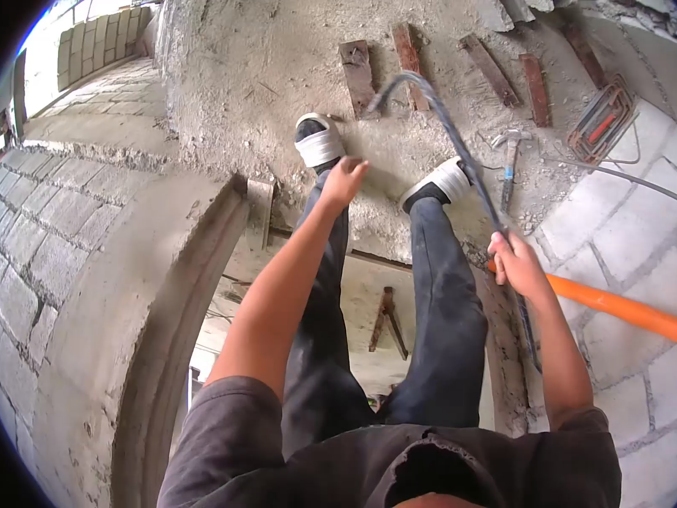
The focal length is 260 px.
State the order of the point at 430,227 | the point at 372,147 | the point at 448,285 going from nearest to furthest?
the point at 448,285 → the point at 430,227 → the point at 372,147

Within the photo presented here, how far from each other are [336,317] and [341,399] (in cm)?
14.8

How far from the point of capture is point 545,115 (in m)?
0.456

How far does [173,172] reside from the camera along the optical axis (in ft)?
2.465

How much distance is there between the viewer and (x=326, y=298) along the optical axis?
0.447 metres

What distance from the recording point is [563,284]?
513 mm

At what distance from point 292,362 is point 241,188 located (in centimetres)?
64.7

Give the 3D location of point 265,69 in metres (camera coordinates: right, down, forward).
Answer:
(-0.214, -0.501, 0.561)

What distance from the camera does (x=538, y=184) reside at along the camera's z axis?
26.36 inches

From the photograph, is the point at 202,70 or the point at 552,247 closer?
the point at 202,70

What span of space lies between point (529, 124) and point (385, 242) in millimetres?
672

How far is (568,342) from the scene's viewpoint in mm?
261

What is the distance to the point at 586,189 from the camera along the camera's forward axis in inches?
21.95

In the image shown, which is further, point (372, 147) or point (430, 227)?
point (372, 147)

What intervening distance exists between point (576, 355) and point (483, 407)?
17.75 inches

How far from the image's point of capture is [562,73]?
14.93 inches

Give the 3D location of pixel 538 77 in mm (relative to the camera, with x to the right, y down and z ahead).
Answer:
(481, -446, 383)

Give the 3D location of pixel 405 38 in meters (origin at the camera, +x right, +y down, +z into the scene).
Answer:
(0.137, -0.491, 0.423)

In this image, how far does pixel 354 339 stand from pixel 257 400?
1588 mm

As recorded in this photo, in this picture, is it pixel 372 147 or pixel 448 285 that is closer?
pixel 448 285

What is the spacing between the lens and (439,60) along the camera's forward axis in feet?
1.567

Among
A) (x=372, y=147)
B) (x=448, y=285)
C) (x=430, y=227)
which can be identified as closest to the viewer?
(x=448, y=285)

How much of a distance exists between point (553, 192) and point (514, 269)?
2.160 ft
